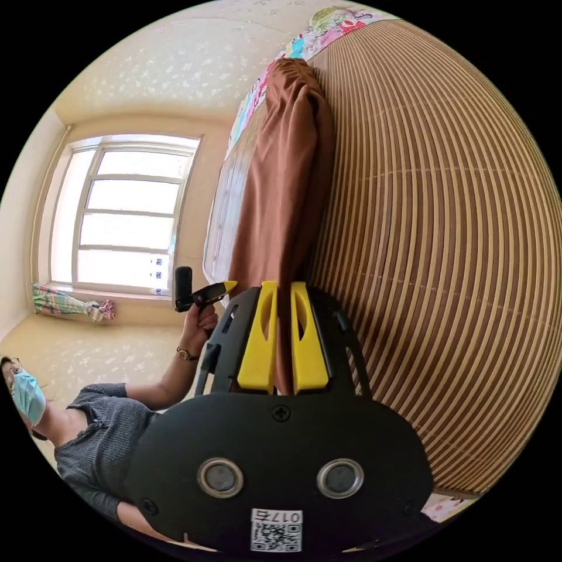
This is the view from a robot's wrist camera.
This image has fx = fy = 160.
I need to know: is point (308, 424) over 0.03m from the camera?
A) No
B) Yes
Answer: B)
I need to know: is point (215, 169) over 3m from the camera?
A) Yes
B) No
Answer: B)
I need to know: is point (174, 261) over 2.1m from the camera?
A) No
B) Yes
Answer: A)
I need to know: is point (152, 309) over 0.6m from the camera?
A) Yes
B) No
Answer: A)
I need to know: is point (137, 331) over 2.8m from the camera?
A) Yes
B) No
Answer: B)
I need to know: is point (249, 370) over 0.026m from the camera?
A) No
B) Yes
Answer: B)
depth of point (171, 201)
A) 0.76m
B) 0.23m
C) 0.41m
D) 1.38m
Answer: D)
